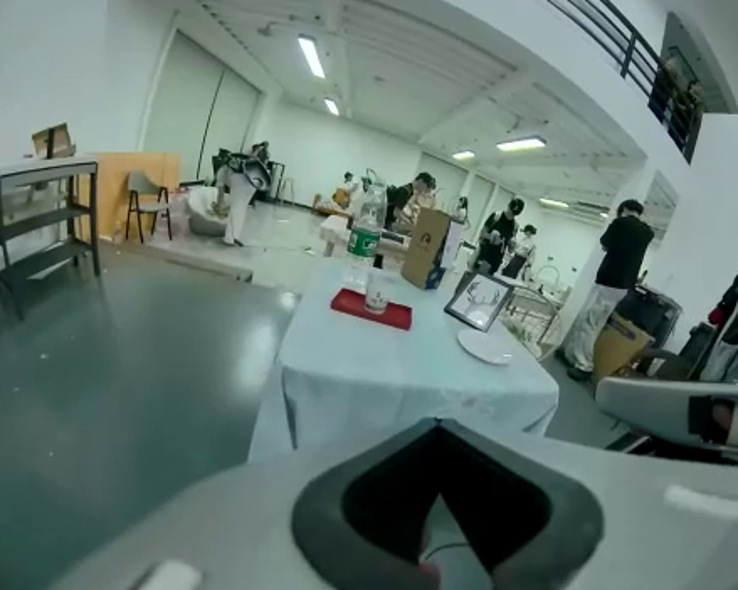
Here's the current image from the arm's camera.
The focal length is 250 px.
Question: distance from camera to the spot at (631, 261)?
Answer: 139.2 centimetres

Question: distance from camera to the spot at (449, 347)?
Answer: 56.5 centimetres

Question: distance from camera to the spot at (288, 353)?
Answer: 41.9 centimetres

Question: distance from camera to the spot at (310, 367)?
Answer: 40.5 centimetres

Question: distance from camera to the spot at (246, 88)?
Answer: 406.4 centimetres

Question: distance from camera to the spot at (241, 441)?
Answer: 88.3 centimetres

